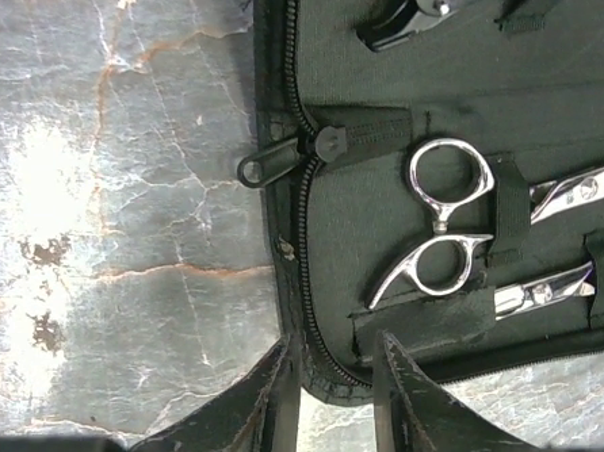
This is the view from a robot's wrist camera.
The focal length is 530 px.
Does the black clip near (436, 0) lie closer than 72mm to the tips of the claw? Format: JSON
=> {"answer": false}
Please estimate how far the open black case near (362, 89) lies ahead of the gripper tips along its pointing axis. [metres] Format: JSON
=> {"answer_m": 0.077}
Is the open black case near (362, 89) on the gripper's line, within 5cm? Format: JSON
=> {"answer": true}
